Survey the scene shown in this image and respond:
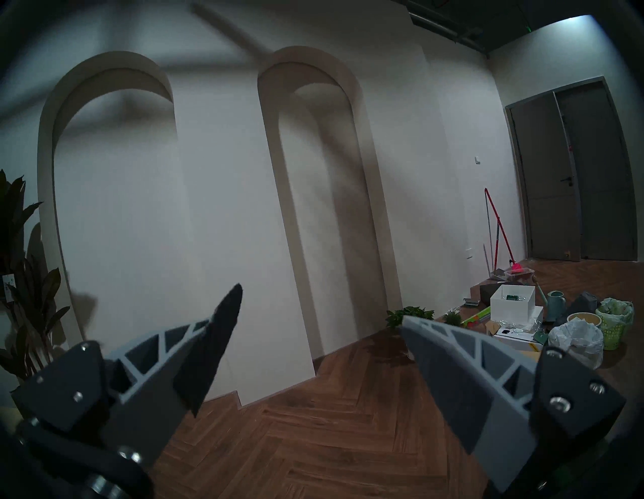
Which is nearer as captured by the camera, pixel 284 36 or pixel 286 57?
pixel 284 36

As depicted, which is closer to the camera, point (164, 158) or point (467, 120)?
point (164, 158)

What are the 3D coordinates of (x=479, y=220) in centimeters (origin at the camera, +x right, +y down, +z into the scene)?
(183.0, -33.8, 264.3)

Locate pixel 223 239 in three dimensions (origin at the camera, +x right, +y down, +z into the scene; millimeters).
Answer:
(-527, -55, 1333)

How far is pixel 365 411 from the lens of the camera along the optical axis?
1.161m

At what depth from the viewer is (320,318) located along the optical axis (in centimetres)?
179.4

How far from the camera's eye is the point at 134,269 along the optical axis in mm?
1307

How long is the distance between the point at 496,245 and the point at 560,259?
106.8 cm

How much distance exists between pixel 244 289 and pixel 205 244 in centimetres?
32.8

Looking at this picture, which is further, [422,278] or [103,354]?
[422,278]

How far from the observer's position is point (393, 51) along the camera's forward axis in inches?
74.44

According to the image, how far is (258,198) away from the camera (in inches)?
55.66

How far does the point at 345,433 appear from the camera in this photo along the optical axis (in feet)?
3.444

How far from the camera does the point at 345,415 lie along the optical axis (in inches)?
45.93

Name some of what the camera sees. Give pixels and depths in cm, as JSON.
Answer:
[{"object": "wooden floor", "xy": [330, 436], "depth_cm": 104.9}]

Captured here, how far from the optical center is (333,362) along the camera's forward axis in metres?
1.682

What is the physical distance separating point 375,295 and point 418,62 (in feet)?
7.105

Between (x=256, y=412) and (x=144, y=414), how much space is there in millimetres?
1535
